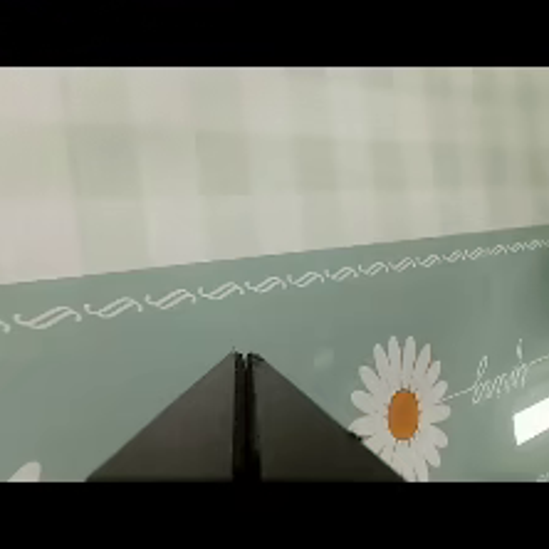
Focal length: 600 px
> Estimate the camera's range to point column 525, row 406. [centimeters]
about 56 centimeters
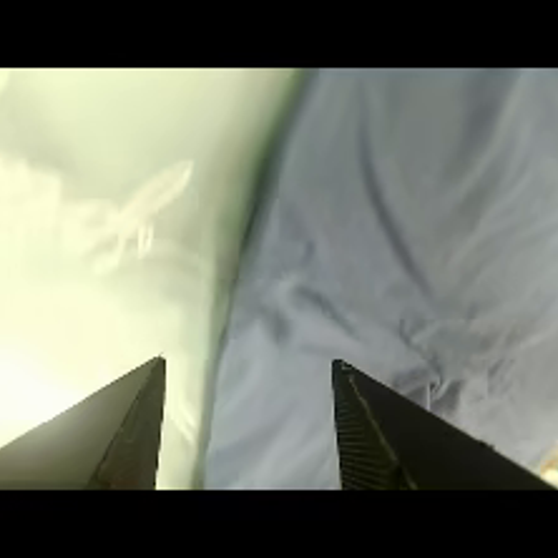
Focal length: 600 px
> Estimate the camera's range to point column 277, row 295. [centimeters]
about 26 centimeters
